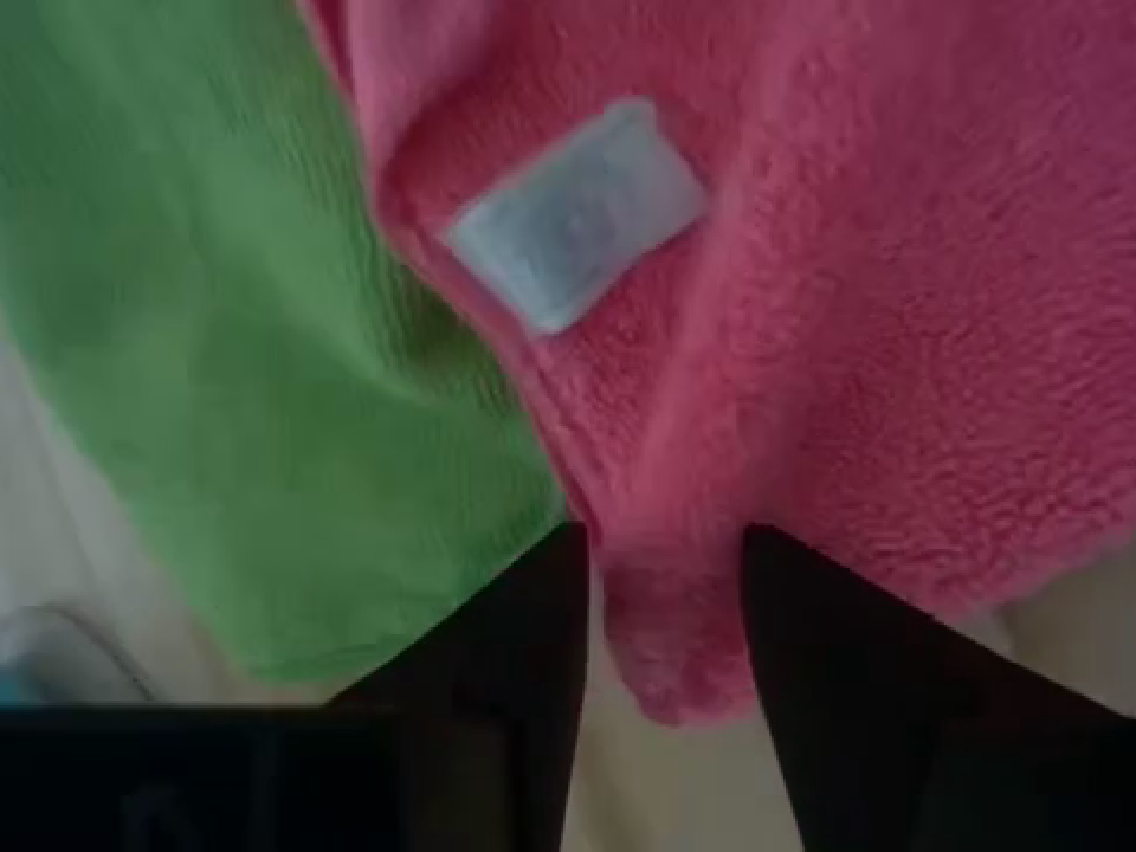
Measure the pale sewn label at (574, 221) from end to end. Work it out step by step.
True span ≈ 3.2 cm
Edges: (488, 288), (672, 147)
Apparent span = √((672 − 488)² + (288 − 147)²) = 232 px
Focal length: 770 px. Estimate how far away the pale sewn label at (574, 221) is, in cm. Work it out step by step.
Distance = focal length × true span / apparent span = 770 × 3.2 / 232 = 10.6 cm
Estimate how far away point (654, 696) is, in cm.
12.4
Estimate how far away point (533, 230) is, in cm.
10.6
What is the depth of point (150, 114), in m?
0.113
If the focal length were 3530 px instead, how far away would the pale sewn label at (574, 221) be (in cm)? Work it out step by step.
Distance = focal length × true span / apparent span = 3530 × 3.2 / 232 = 48.7 cm
